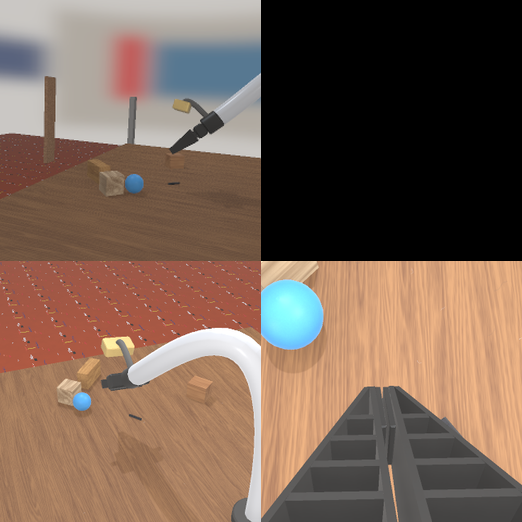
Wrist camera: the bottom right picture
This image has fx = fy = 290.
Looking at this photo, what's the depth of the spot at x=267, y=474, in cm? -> 19.3
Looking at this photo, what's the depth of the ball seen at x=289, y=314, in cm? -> 17.1
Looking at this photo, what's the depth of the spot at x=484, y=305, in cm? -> 22.3
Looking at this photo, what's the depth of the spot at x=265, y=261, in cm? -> 17.7
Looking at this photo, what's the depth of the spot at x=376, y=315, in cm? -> 21.9
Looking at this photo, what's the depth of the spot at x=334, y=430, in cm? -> 7.6
